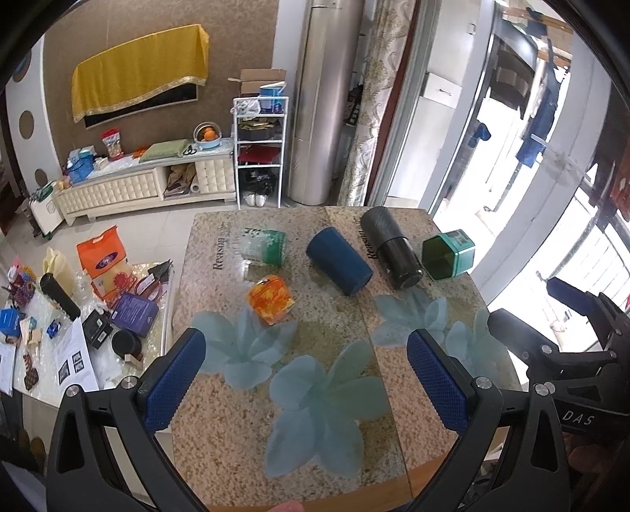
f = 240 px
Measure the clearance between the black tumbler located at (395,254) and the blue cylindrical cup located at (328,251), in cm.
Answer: approx. 5.2 cm
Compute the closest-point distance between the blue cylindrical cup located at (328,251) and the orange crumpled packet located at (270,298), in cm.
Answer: approx. 9.4 cm
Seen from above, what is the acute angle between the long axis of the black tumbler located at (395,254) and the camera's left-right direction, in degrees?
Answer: approx. 71 degrees
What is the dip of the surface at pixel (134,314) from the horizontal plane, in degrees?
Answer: approx. 2 degrees
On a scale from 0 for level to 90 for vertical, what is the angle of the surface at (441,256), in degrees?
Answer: approx. 87 degrees
